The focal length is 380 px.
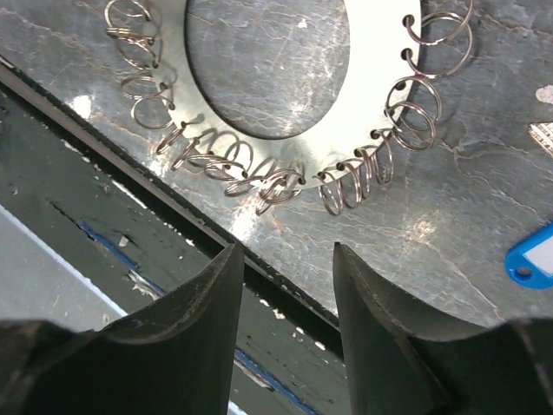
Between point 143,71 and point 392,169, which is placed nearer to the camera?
point 392,169

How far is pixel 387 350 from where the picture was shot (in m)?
0.061

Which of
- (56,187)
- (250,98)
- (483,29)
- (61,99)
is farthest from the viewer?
(56,187)

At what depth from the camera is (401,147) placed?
0.160 meters

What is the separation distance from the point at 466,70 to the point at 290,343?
186 millimetres

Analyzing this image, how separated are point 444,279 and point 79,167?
0.251m

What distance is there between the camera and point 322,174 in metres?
0.182

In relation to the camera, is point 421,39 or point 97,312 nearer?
point 421,39

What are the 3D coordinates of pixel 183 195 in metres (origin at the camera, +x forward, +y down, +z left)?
(0.236, -0.007, 0.058)

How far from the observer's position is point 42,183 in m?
0.298

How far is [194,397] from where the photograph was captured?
71 mm

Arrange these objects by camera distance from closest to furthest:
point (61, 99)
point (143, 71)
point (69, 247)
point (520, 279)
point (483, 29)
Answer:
point (483, 29) → point (520, 279) → point (143, 71) → point (61, 99) → point (69, 247)

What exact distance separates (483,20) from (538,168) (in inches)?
2.33

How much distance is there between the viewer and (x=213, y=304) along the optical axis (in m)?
0.090

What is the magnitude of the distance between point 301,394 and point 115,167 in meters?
0.204

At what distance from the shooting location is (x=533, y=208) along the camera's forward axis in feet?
0.475

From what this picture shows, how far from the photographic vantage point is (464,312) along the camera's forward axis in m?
0.177

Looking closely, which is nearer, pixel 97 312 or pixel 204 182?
pixel 204 182

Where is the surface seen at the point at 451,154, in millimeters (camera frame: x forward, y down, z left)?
(152, -22, -73)

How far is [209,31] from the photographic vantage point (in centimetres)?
18.1

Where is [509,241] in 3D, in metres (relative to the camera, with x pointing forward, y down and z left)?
(0.154, 0.015, -0.099)

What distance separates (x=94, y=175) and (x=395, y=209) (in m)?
0.209

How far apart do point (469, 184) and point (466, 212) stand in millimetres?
13
